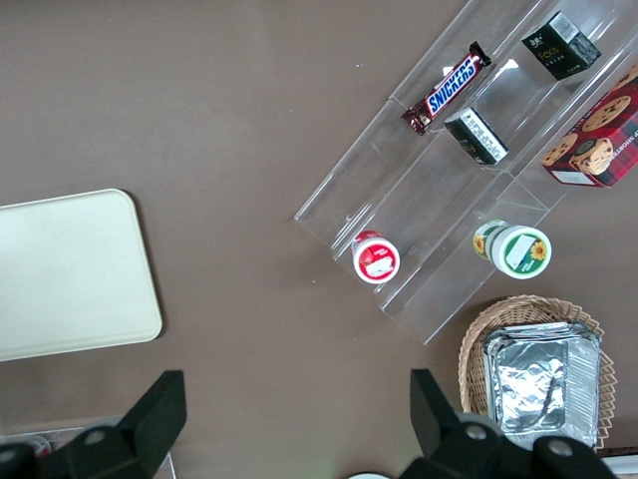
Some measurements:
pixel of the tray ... (70,273)
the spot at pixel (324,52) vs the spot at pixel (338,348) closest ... The spot at pixel (324,52)
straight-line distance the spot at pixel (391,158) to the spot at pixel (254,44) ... 0.257 meters
